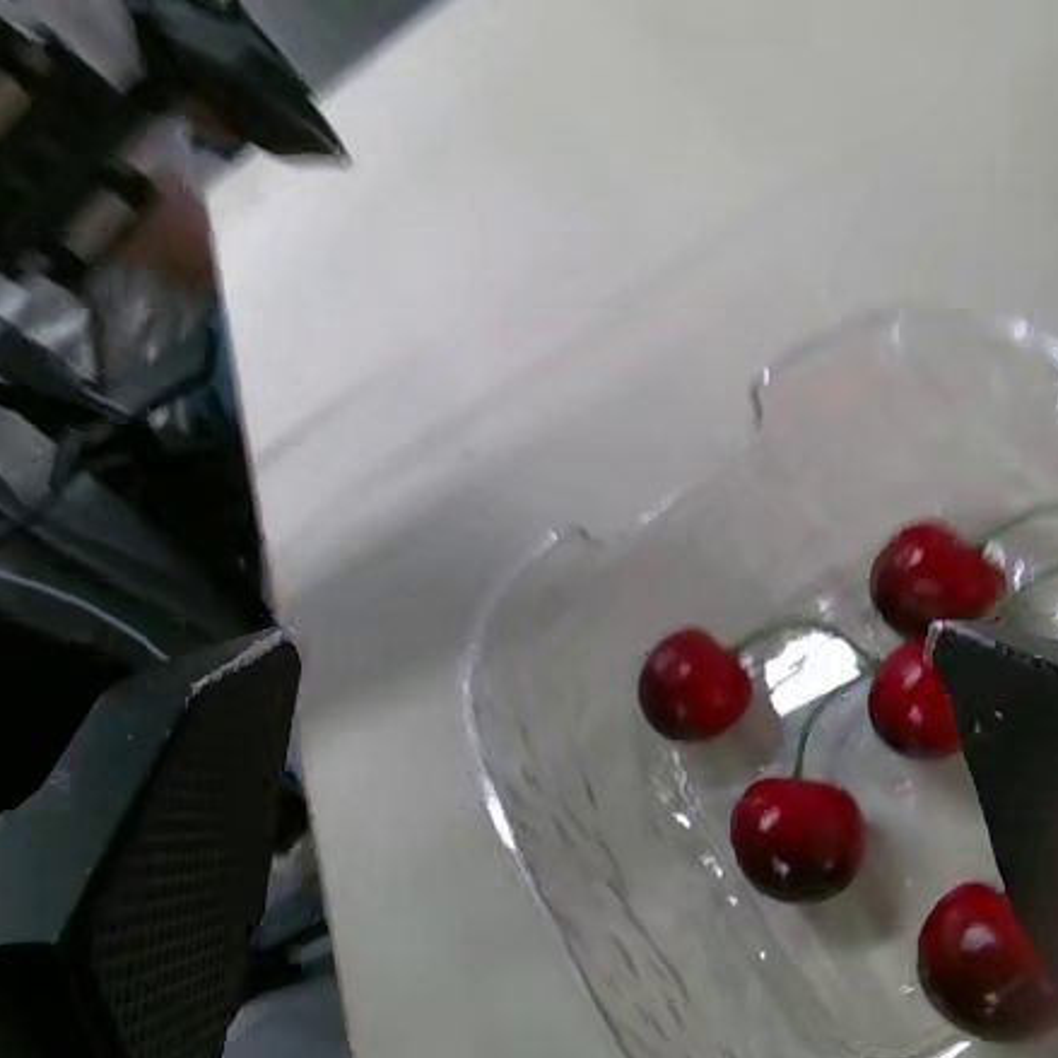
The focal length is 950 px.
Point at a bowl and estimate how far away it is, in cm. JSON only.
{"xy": [770, 1018], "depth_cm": 22.6}
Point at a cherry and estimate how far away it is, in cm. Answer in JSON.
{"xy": [798, 830], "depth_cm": 22.2}
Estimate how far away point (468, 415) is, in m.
0.386
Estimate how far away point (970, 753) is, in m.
0.095
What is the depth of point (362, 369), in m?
0.441
